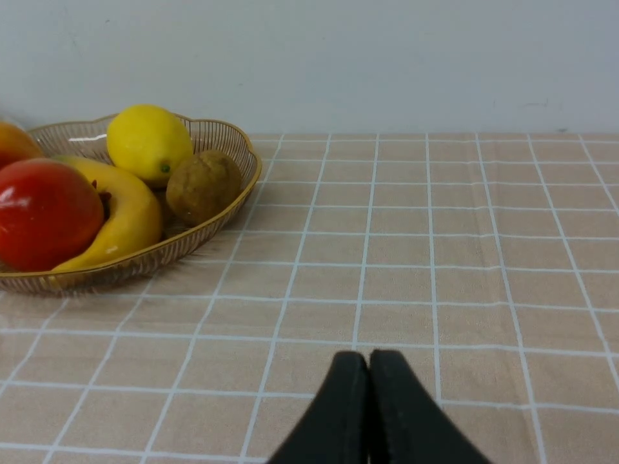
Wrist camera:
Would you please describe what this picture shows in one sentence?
A woven basket of red, yellow and brown produce sits at the left of a tan surface with a pale grid pattern, with a dark gripper at the bottom and a plain pale wall behind.
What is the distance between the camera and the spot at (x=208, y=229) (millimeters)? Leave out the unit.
411
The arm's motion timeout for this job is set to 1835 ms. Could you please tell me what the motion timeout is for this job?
1835 ms
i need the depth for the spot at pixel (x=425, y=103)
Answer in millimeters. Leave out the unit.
561
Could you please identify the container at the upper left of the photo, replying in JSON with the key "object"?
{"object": "basket"}
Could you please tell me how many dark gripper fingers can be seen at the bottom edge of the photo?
There are two dark gripper fingers in view.
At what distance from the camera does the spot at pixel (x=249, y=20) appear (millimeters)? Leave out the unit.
538
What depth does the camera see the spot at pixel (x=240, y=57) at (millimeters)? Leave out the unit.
560
